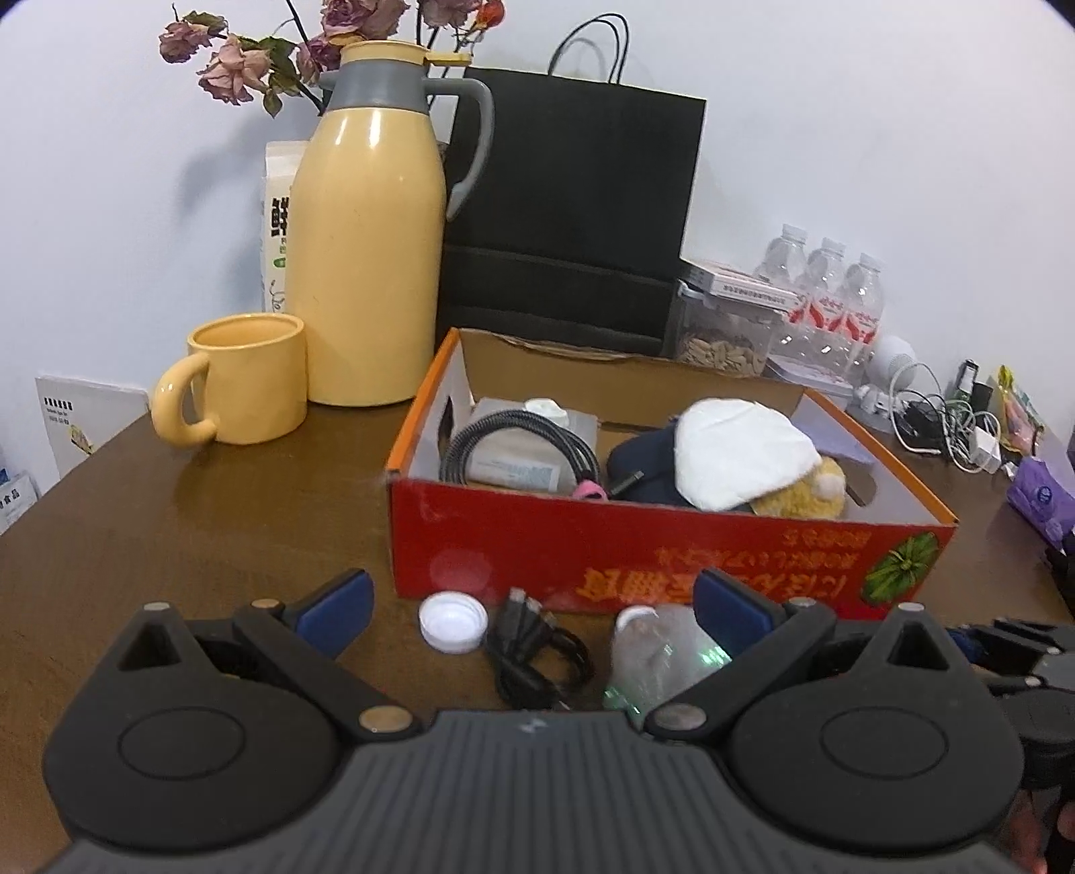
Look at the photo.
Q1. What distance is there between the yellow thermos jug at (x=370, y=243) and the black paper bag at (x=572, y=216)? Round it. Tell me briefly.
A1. That's roughly 8 inches.

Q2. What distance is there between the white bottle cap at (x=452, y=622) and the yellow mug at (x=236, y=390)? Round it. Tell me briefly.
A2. That's roughly 9 inches.

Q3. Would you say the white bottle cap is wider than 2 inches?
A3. Nope.

